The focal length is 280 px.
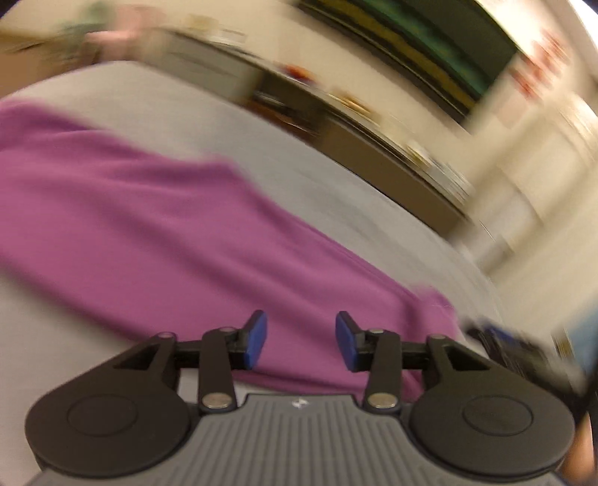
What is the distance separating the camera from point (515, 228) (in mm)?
1520

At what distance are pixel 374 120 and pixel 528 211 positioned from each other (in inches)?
48.71

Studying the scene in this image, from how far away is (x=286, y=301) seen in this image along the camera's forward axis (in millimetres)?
221

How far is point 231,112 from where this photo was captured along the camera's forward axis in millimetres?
492

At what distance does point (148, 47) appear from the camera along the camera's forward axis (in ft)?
4.391

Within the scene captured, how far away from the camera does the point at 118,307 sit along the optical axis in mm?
153

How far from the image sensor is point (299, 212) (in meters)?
0.367

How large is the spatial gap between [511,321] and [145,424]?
6.907ft

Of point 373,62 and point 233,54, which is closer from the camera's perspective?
point 233,54

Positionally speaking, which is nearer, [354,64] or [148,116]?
[148,116]

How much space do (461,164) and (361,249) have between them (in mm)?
1861

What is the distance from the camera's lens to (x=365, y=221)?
1.525 feet

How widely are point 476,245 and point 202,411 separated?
206.3 cm

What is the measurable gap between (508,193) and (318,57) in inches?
61.01

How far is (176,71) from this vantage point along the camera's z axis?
1206 mm

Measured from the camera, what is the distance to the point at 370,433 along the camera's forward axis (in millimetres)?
48

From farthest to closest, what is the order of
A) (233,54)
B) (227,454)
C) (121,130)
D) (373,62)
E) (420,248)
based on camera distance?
(373,62), (233,54), (420,248), (121,130), (227,454)

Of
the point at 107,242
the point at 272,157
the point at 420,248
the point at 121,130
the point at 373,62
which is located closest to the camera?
the point at 107,242

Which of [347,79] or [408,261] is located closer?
[408,261]

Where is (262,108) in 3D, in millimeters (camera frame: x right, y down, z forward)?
(-206, -808, 1378)

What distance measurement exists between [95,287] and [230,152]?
0.947 feet

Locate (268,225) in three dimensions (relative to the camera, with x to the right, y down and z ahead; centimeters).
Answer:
(-3.3, -3.0, 28.4)

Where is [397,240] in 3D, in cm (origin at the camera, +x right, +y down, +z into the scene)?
(18.1, -2.6, 49.5)
